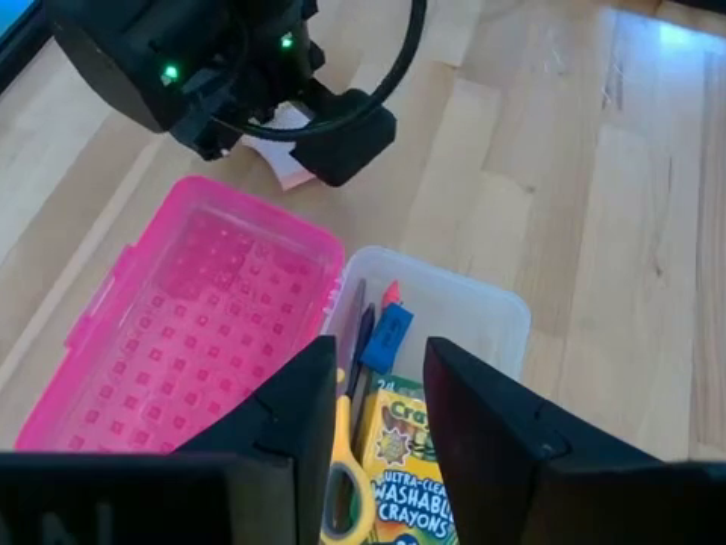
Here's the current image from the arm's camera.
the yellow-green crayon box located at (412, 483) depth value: 11.2 in
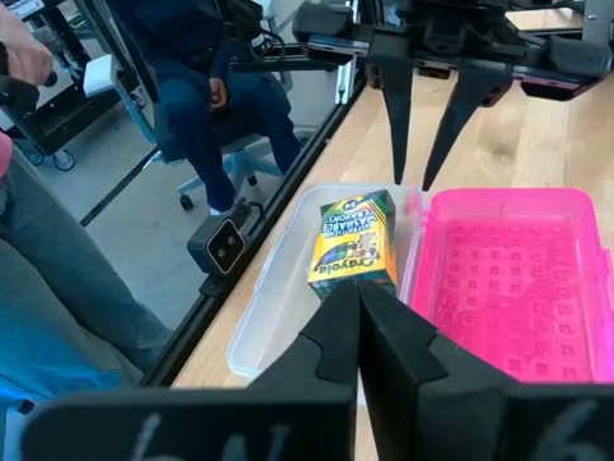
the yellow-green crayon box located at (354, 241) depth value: 14.4 in
